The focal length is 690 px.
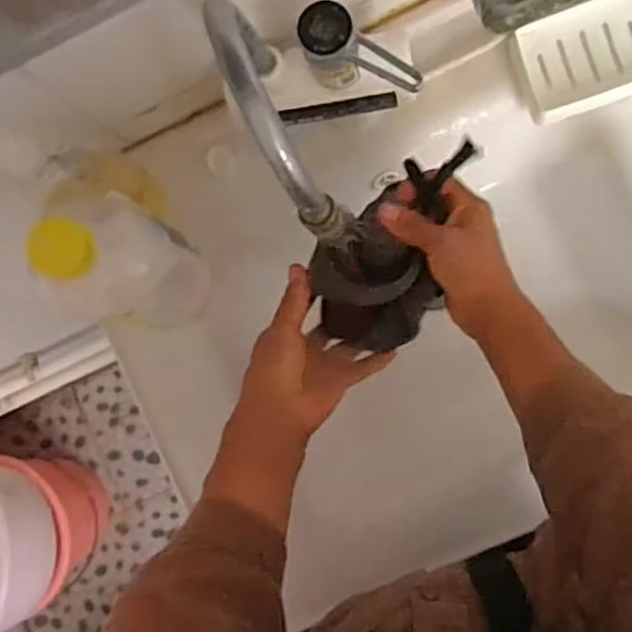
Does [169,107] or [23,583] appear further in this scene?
[23,583]

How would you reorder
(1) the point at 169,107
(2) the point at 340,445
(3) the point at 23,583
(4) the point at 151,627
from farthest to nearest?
1. (3) the point at 23,583
2. (2) the point at 340,445
3. (1) the point at 169,107
4. (4) the point at 151,627

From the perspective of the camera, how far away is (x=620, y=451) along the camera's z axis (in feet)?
1.320

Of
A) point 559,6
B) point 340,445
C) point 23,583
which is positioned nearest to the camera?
point 559,6

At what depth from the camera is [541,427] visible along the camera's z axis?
1.465ft

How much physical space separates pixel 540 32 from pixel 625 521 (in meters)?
0.432

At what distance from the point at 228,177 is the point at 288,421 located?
0.267 meters

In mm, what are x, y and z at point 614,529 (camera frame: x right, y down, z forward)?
(176, 126, 385)

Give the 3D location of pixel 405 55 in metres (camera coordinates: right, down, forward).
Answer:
(0.072, -0.203, 0.543)

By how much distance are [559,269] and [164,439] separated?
42.9 cm

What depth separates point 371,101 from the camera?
0.557 m

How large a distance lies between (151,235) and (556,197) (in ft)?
1.291

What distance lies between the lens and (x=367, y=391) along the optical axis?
2.365 feet

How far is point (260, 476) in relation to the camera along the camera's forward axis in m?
0.481

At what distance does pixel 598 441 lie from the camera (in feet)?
1.353

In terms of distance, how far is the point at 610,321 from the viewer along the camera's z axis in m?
0.666

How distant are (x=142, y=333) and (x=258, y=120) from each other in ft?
1.032

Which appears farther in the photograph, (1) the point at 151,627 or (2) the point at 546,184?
(2) the point at 546,184

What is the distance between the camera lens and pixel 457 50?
0.635 m

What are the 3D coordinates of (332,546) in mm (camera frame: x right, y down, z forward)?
(17, 218, 644)

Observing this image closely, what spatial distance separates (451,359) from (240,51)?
0.388 metres

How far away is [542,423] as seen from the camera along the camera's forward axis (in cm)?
44.5

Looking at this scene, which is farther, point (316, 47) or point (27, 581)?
point (27, 581)
